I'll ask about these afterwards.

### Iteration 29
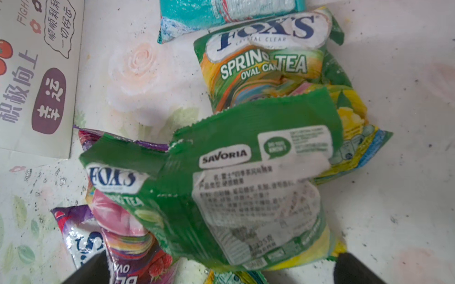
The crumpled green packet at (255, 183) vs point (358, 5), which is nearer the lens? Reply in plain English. The nearer one is the crumpled green packet at (255, 183).

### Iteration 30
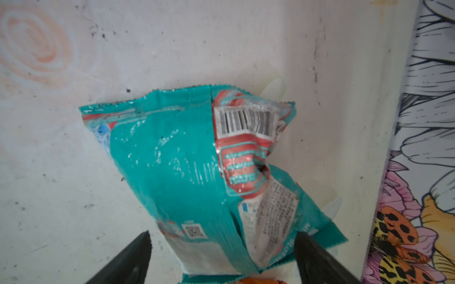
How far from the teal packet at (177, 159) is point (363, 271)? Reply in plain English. Around 45.2 centimetres.

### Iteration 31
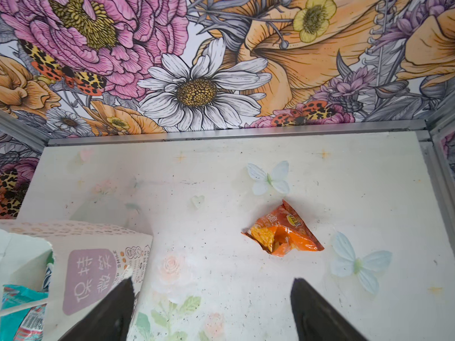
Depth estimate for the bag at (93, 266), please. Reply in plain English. 25.2 centimetres.
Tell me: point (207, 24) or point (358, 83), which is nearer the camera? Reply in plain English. Point (207, 24) is nearer the lens.
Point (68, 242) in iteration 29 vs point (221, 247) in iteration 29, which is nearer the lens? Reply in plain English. Looks like point (221, 247) in iteration 29.
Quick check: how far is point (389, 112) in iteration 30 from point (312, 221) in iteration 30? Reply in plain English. That's roughly 17.7 centimetres.
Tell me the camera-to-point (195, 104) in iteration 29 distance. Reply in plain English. The camera is 23.2 centimetres from point (195, 104) in iteration 29.
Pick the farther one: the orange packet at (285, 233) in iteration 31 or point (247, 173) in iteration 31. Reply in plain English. Point (247, 173) in iteration 31 is deeper.
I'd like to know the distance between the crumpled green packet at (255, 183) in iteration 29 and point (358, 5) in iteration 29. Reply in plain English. I'd say 18.6 centimetres.
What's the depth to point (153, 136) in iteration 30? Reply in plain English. Somewhere near 7.9 centimetres.
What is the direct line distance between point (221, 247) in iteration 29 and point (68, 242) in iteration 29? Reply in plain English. About 14.8 centimetres apart.
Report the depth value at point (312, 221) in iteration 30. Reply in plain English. Point (312, 221) in iteration 30 sits about 11.5 centimetres away.
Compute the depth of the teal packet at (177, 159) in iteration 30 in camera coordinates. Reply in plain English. I'd estimate 7.5 centimetres.
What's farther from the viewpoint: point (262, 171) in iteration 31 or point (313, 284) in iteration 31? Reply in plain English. Point (262, 171) in iteration 31 is more distant.
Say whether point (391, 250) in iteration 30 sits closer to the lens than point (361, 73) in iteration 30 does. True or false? false
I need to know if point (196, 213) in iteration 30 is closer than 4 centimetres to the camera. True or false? false
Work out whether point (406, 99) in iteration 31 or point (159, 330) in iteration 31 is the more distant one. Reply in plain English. My answer is point (406, 99) in iteration 31.
